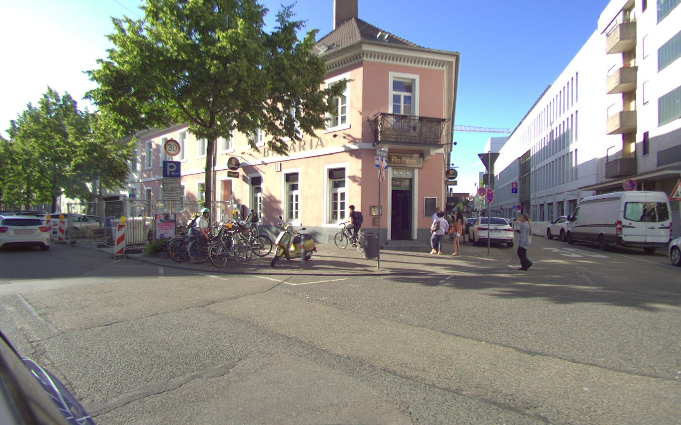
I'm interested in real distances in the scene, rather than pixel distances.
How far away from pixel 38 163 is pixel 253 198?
26149mm

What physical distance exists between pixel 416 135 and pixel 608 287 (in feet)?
29.1

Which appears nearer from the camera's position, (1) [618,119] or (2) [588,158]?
(1) [618,119]

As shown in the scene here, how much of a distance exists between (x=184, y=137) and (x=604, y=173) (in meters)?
32.1

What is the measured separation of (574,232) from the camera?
19.6 meters

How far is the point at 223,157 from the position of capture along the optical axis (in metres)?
21.9

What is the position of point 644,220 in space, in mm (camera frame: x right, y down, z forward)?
(12662, 354, 14471)

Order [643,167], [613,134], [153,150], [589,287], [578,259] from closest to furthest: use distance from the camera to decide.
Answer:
[589,287] < [578,259] < [643,167] < [613,134] < [153,150]

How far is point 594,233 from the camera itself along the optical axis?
668 inches

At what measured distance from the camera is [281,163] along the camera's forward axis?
60.1 ft

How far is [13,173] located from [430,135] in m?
38.0

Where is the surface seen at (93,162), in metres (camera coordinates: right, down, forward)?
(-14.19, -2.81, 20.73)

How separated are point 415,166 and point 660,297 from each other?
31.8 ft

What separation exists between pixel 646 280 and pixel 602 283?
140cm

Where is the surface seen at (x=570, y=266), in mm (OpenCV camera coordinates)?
(7199, 1662, 10845)

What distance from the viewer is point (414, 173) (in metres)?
15.6

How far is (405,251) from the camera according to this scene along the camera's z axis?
1417 centimetres

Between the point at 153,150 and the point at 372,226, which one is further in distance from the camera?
the point at 153,150

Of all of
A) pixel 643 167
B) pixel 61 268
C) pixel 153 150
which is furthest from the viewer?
pixel 153 150

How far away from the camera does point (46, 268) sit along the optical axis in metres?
9.51

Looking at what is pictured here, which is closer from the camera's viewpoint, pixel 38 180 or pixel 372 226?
pixel 372 226

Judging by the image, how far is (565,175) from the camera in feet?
116

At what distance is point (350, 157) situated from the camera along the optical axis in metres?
15.3
